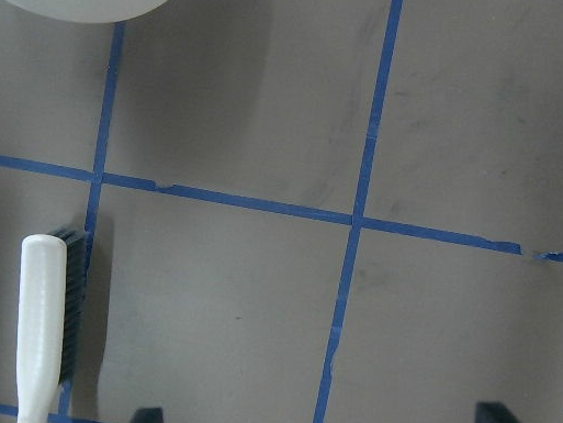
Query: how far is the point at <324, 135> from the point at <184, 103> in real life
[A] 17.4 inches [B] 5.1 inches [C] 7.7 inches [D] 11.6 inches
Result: B
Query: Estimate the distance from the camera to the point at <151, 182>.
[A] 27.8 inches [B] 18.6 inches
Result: B
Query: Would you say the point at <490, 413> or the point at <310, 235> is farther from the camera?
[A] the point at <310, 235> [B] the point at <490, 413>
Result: A
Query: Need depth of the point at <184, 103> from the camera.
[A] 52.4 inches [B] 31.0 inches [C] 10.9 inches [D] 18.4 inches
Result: D
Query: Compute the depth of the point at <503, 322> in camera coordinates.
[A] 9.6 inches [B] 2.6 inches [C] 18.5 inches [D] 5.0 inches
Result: C
